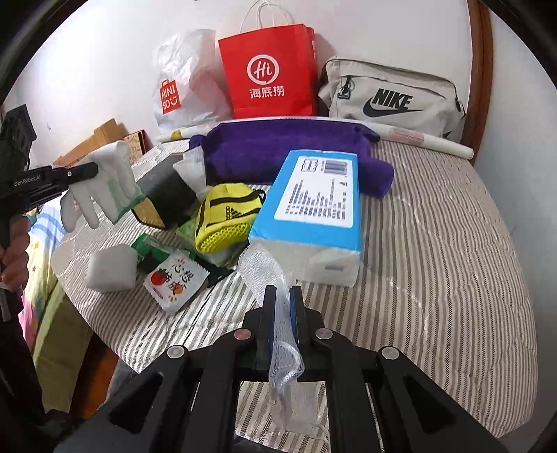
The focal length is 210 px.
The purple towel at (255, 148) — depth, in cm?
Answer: 40.6
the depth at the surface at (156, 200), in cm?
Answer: 23.9
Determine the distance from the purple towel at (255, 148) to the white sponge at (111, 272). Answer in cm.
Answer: 34.1
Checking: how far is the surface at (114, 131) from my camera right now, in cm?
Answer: 70.8
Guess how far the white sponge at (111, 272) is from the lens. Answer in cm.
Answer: 19.1
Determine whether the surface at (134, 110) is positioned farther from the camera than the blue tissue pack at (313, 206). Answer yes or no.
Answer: Yes
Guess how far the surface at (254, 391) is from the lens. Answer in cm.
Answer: 13.6
